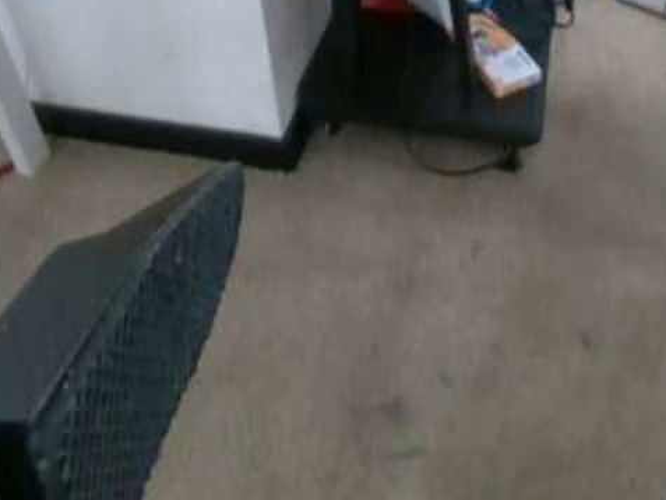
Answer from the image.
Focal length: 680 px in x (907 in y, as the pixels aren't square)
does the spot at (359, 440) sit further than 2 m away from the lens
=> no
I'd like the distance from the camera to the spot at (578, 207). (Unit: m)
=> 1.046
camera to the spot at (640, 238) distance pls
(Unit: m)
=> 0.993
